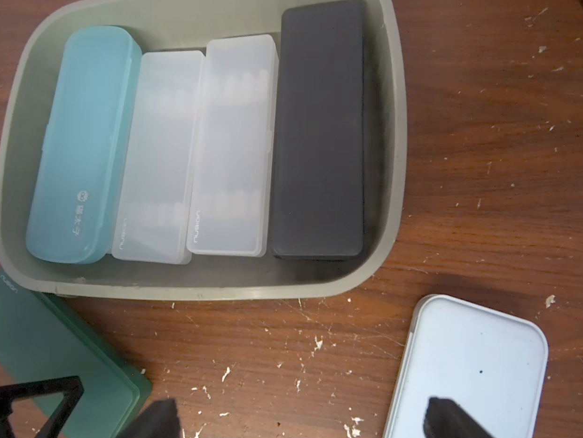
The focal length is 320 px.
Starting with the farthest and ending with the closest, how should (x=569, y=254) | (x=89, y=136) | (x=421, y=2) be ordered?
(x=421, y=2) → (x=89, y=136) → (x=569, y=254)

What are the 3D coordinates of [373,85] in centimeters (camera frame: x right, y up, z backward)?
(7.0, 10.6, -28.0)

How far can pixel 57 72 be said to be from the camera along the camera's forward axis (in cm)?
33.6

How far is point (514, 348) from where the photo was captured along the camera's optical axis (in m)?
0.225

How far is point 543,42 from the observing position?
29.9 centimetres

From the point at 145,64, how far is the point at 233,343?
0.274 meters

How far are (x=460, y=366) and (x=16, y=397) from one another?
308 millimetres

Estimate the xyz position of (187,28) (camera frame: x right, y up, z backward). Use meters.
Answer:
(-0.102, 0.173, -0.319)

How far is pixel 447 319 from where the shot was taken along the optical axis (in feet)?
0.771

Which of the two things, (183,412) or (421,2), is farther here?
(421,2)

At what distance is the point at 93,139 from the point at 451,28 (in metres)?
0.354

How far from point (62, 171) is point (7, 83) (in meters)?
0.211

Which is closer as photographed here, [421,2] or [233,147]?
[233,147]

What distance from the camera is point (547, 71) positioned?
29.3 cm

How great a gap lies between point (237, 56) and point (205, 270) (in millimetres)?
196

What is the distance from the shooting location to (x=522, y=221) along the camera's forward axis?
0.881ft

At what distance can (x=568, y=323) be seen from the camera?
24.6cm

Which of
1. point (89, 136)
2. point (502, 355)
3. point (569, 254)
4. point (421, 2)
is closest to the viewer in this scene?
point (502, 355)

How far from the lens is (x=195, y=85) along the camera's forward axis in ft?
1.044

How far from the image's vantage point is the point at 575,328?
0.245 meters

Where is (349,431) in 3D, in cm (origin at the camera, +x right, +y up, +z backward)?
(4.8, -16.3, -25.3)

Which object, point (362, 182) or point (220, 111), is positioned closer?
point (362, 182)

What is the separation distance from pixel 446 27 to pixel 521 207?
0.573ft
